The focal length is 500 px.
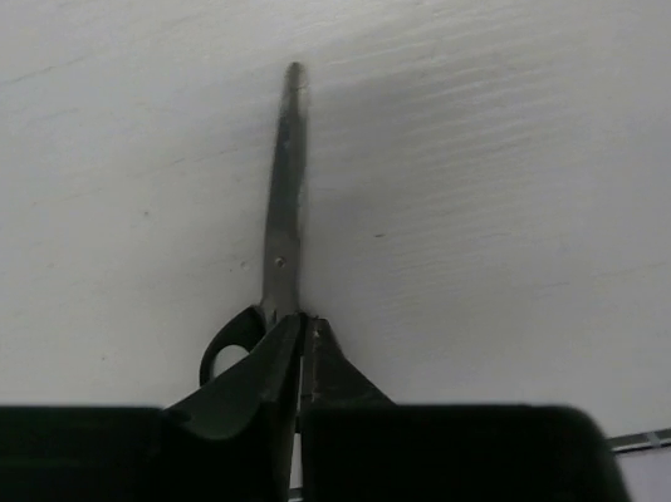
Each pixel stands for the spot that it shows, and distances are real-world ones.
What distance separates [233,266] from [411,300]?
7.4 centimetres

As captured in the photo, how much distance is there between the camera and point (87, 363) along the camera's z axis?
0.723ft

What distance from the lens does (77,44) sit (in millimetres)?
161

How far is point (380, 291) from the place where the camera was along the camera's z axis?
0.201 metres

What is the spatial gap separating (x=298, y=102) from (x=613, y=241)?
0.129m

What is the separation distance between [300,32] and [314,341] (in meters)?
0.101

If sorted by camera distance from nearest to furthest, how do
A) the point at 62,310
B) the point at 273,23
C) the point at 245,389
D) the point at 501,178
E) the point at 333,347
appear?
the point at 245,389, the point at 333,347, the point at 273,23, the point at 501,178, the point at 62,310

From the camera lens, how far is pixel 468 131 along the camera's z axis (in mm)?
172

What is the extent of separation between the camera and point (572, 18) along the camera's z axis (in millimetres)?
157

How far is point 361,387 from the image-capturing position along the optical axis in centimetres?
9.0

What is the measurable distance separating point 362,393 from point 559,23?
0.446 ft

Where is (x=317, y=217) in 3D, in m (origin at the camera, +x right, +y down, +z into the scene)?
(-0.007, -0.012, 0.187)

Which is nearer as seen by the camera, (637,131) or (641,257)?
(637,131)

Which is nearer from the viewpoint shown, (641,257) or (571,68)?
(571,68)

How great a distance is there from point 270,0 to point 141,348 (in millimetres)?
151

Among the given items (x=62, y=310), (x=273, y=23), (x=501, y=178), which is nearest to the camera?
(x=273, y=23)

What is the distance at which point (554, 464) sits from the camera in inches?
1.24

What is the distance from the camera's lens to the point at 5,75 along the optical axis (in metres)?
0.166

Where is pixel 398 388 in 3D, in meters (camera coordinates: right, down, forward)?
(0.029, 0.063, 0.223)

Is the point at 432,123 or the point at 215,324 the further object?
the point at 215,324

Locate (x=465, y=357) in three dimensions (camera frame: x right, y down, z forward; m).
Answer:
(0.057, 0.046, 0.215)

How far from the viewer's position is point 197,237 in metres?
0.192

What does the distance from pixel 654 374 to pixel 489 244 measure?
10.3 cm
